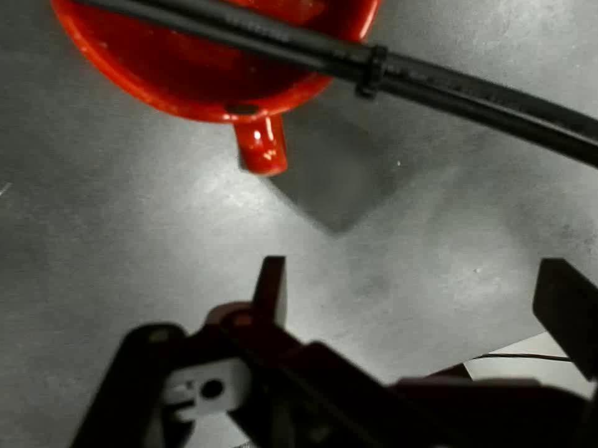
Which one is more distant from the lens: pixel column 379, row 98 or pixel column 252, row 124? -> pixel column 379, row 98
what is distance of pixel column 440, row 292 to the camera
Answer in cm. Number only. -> 24.5
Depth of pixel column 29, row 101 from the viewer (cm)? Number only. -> 21.0
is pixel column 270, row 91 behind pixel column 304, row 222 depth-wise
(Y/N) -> N
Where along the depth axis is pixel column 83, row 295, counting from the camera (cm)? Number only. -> 24.2
